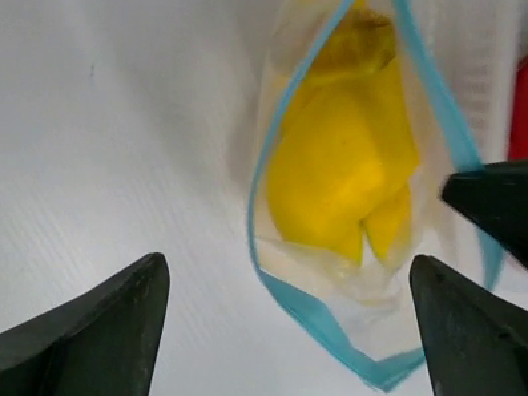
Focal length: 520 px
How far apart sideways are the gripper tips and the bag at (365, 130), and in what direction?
33 mm right
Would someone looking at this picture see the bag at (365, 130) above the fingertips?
yes
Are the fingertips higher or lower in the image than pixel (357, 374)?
higher
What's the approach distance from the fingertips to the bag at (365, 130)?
about 111 mm
